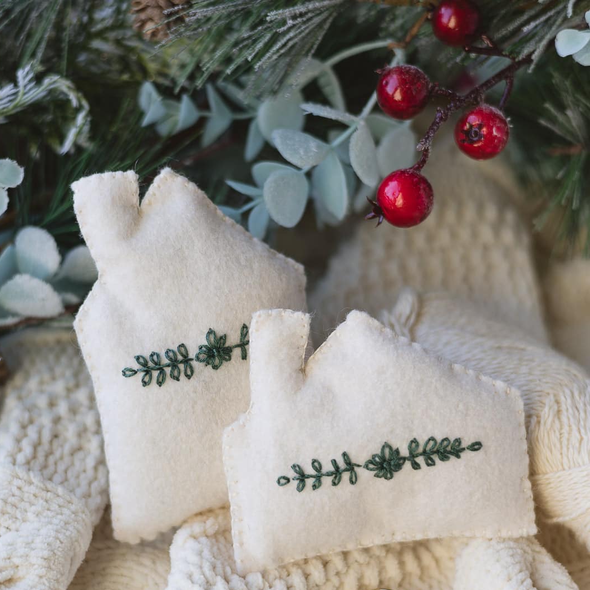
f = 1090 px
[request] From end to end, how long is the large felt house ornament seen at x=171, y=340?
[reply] ~0.116 m.
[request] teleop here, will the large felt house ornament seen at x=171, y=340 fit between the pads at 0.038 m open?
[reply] No.
